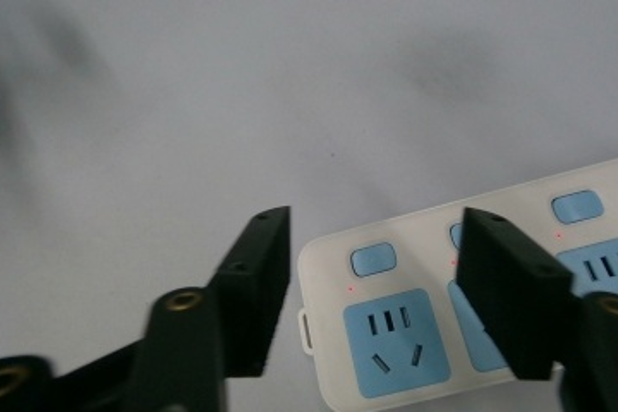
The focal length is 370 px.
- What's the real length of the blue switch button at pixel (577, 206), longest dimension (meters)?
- 0.017 meters
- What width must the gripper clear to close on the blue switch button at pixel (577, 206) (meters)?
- 0.012 meters
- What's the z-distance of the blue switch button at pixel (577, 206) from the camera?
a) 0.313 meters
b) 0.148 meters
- b
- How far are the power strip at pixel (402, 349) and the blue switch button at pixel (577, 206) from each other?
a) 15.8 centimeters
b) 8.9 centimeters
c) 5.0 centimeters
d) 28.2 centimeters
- b
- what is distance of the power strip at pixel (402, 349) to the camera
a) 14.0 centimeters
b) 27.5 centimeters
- a
